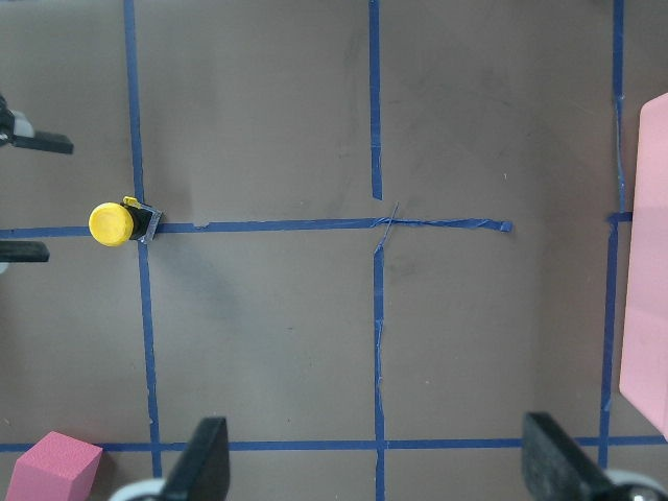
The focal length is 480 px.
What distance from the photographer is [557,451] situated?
0.399 feet

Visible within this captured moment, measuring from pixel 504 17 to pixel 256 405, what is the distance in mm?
464

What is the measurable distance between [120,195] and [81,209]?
4.3 cm

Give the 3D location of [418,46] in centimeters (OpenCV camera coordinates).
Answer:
(8.1, -20.0, 47.1)

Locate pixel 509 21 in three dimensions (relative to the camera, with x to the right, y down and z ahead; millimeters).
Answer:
(168, -223, 466)

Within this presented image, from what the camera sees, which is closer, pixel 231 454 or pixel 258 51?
pixel 258 51

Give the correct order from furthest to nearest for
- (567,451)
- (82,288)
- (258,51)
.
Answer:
1. (82,288)
2. (258,51)
3. (567,451)

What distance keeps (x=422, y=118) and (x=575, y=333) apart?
27.0 centimetres

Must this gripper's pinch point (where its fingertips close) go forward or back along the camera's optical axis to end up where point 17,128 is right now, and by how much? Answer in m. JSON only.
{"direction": "forward", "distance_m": 0.174}

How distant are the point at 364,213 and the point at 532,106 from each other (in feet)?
0.637

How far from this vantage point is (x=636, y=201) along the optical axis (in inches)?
18.70

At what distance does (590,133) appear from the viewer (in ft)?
1.558

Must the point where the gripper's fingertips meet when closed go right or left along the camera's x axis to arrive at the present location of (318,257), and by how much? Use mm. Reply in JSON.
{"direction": "left", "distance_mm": 29}

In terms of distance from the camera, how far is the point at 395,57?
0.473 metres

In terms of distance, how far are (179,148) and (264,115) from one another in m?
0.093

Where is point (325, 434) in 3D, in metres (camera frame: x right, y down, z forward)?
(-0.011, 0.195, 0.517)

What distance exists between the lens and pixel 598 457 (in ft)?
1.675

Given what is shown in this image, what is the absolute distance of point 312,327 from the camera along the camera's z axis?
0.505 m

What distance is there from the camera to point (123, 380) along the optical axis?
1.696 feet

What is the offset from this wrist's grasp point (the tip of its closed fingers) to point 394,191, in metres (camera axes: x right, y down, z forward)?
(0.047, -0.119, 0.326)

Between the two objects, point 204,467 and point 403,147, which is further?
point 403,147

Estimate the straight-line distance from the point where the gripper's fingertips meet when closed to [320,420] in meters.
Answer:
0.376

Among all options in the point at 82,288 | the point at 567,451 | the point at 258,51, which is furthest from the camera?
the point at 82,288

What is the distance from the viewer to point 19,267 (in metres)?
0.506

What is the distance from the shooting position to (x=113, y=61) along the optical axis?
48.0 centimetres

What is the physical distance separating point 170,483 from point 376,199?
1.310ft
